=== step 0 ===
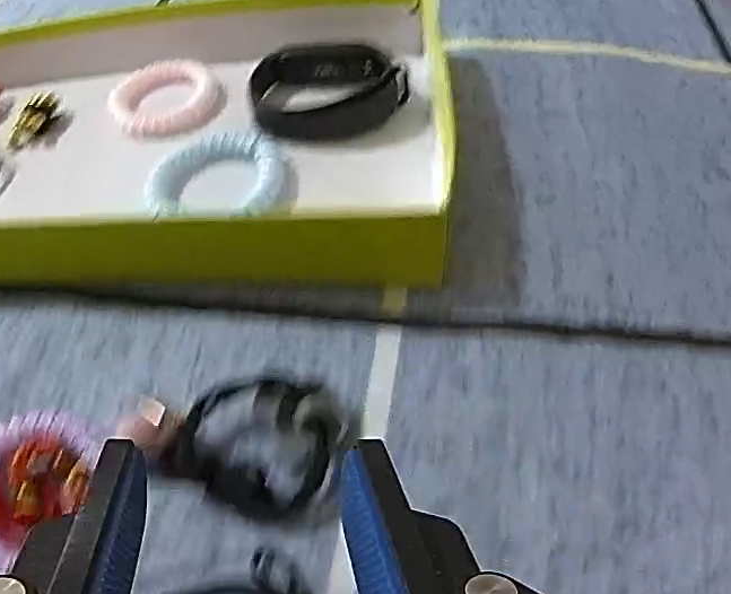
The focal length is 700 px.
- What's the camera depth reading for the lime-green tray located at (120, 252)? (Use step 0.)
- 21.1 cm.
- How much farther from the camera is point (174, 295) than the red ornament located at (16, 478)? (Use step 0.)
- 5.0 cm.
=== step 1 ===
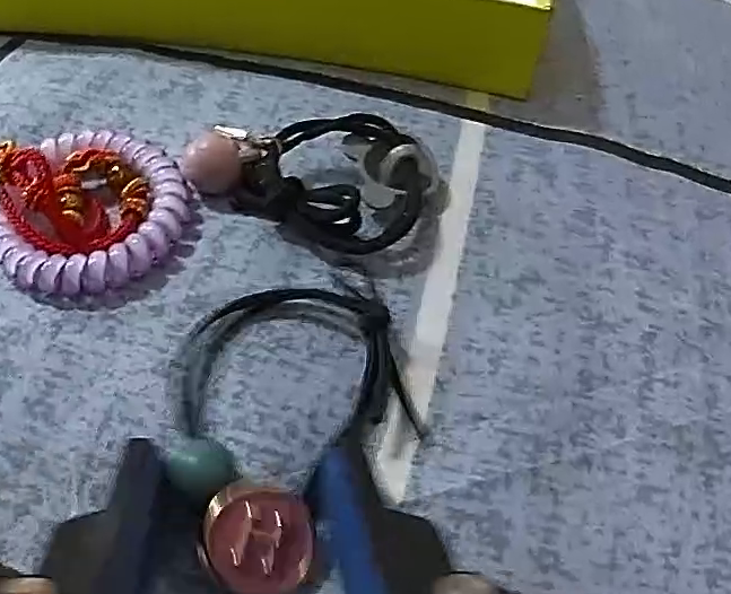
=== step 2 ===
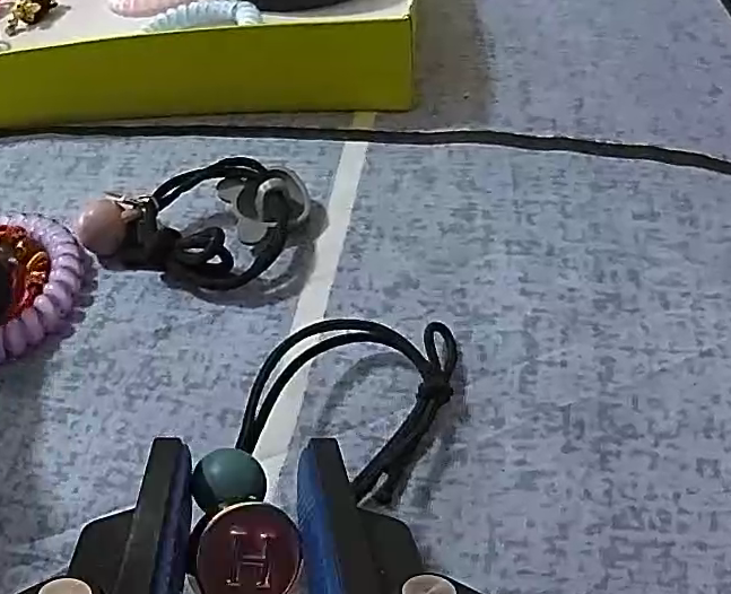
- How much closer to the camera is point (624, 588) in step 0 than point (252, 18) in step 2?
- 9.3 cm.
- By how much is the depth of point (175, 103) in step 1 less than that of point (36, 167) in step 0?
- 8.1 cm.
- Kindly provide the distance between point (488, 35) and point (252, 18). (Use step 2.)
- 9.0 cm.
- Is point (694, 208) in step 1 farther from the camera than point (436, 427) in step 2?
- Yes.
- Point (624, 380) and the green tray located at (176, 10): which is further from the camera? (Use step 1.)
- The green tray located at (176, 10).
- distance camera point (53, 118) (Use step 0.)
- 29.1 cm.
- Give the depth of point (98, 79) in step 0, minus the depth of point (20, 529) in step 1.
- 20.8 cm.
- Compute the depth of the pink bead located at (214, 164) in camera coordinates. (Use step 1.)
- 16.4 cm.
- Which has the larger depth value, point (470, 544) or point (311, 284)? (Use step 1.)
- Point (311, 284).
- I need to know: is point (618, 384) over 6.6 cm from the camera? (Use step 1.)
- Yes.
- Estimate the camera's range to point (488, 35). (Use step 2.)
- 25.1 cm.
